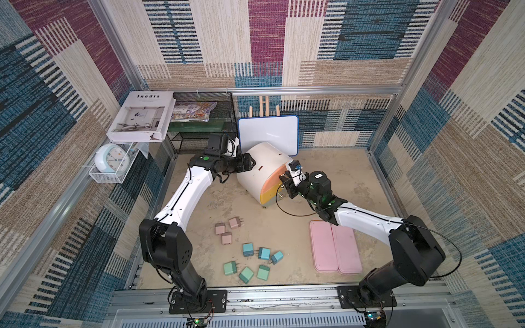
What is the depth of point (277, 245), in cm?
87.6
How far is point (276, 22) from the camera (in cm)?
75.6
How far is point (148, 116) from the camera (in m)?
0.77
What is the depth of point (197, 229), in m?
0.94
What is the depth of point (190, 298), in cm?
63.1
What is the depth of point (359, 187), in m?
1.06
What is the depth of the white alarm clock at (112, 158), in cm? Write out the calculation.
Edges: (112, 143), (112, 172)
Physical span ≈ 9.4 cm
Apparent span = 172 − 143 = 29 px
Focal length ≈ 210 px
Depth = focal length × physical span ÷ apparent span = 210 × 9.4 ÷ 29 = 68.1 cm
